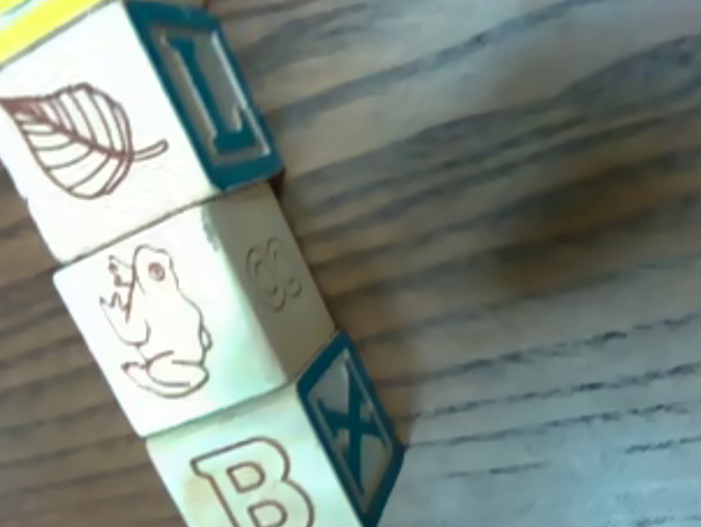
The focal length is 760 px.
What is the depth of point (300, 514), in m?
0.12
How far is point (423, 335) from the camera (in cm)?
14.2
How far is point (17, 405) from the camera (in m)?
0.17
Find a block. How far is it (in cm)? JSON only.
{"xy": [119, 117], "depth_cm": 10.7}
